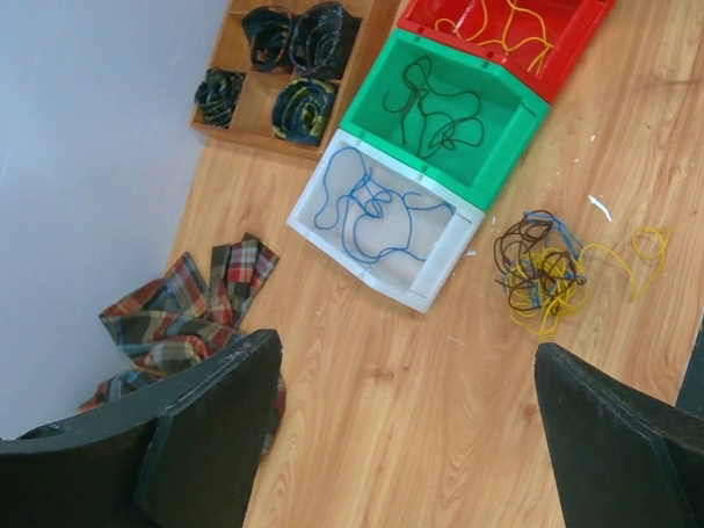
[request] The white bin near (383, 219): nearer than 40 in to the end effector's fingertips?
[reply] Yes.
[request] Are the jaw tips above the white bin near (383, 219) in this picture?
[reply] No.
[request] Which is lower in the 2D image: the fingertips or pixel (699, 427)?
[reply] Pixel (699, 427).
